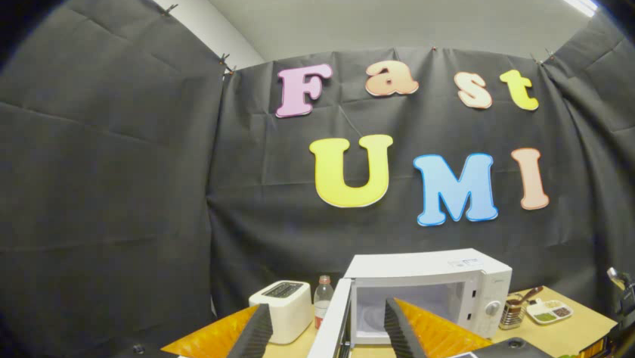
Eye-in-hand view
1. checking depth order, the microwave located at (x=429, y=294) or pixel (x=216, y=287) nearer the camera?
microwave located at (x=429, y=294)
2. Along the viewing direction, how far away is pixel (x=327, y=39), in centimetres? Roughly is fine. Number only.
227
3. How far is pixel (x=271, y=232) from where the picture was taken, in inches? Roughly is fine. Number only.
39
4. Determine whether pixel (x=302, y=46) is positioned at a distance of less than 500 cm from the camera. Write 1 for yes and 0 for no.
1
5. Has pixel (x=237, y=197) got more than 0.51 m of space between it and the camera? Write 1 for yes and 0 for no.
1
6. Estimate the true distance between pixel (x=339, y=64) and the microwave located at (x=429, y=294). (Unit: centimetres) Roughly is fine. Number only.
126
